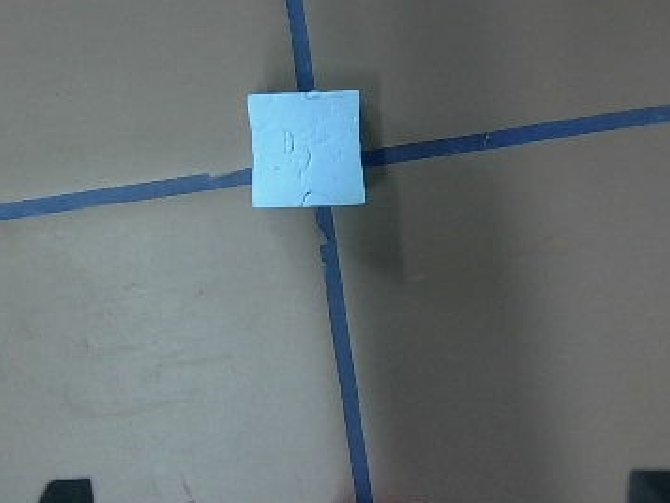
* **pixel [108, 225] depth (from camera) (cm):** 50.0
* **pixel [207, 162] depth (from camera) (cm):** 49.7
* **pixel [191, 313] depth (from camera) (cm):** 50.9
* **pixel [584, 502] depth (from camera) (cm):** 53.3
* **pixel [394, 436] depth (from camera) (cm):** 52.4
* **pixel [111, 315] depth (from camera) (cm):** 50.8
